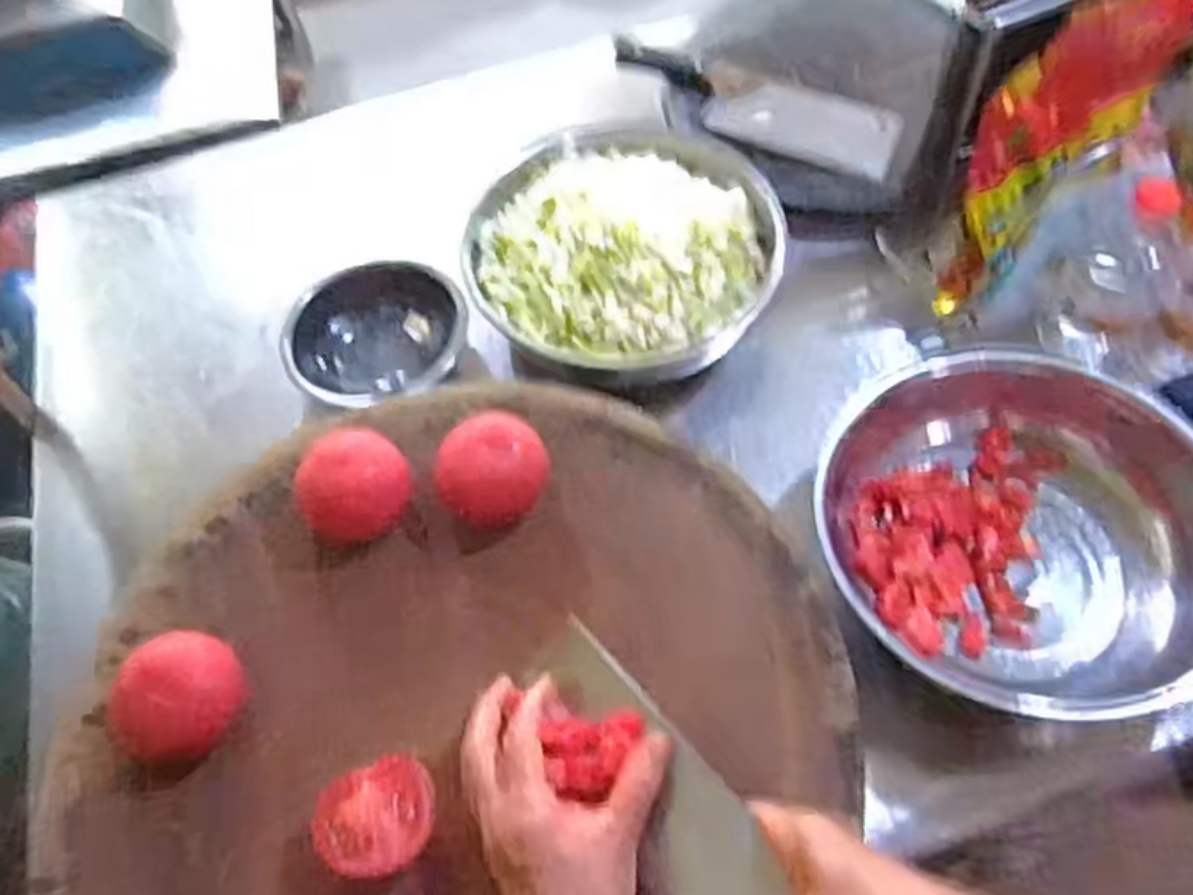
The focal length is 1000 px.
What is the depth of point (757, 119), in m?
0.915
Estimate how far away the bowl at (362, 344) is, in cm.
82.4
